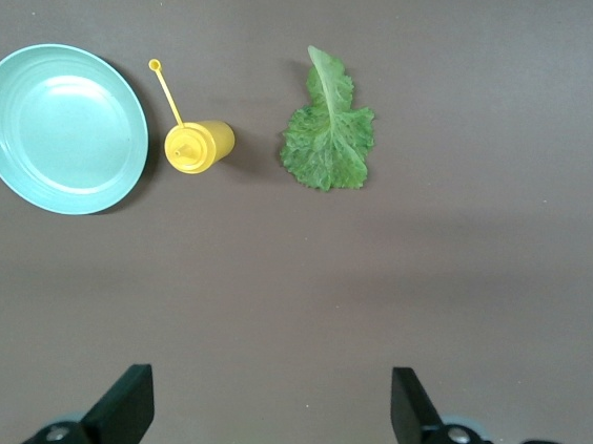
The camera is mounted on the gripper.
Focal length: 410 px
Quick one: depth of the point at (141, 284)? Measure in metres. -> It's about 0.560m away.
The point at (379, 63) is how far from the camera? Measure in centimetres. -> About 49.2cm.
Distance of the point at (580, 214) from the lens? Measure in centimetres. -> 53.9cm from the camera.
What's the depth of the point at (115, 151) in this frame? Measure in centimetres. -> The point at (115, 151) sits about 50.8cm away.
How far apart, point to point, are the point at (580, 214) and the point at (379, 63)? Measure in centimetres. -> It's about 34.1cm.
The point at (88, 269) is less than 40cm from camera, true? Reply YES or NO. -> NO
